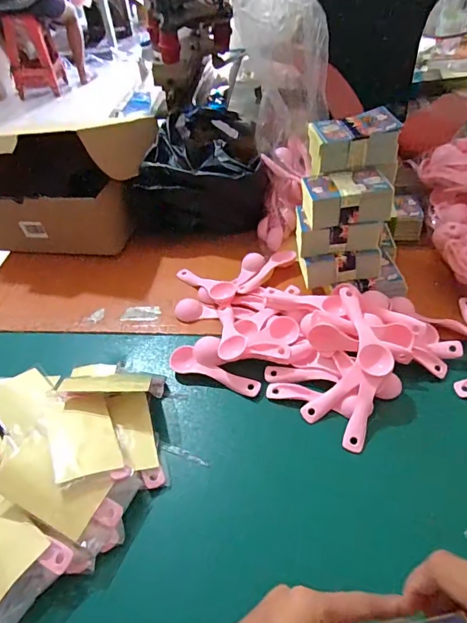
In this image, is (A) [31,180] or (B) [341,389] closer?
(B) [341,389]

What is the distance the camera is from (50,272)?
67.0 centimetres

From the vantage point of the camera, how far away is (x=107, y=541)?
38.4 cm

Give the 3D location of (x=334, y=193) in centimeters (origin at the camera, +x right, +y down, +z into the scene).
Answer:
(11.2, -13.1, 48.2)

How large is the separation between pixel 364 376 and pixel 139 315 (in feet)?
1.011

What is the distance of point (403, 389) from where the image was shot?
1.576 feet

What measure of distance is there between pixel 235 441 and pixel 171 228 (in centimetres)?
36.6

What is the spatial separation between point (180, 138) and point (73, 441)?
47.2 cm

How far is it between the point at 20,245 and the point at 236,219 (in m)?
0.350

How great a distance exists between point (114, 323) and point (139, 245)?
0.163m

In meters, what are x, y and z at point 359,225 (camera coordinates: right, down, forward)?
(0.149, -0.101, 0.509)

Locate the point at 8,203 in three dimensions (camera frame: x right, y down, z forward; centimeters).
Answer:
(-33.4, -16.0, 64.1)

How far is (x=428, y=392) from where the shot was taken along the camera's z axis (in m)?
0.476

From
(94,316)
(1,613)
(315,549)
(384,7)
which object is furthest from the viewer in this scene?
(384,7)

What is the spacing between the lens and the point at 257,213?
659 millimetres

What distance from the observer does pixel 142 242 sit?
0.692 m

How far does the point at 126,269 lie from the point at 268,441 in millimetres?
353

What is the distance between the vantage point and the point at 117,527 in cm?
39.4

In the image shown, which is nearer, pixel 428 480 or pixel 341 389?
pixel 428 480

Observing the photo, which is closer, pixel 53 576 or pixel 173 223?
pixel 53 576

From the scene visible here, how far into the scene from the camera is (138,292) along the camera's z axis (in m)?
0.624

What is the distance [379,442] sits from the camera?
1.447ft

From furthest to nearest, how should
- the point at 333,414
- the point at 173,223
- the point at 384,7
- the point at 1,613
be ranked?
the point at 384,7 → the point at 173,223 → the point at 333,414 → the point at 1,613
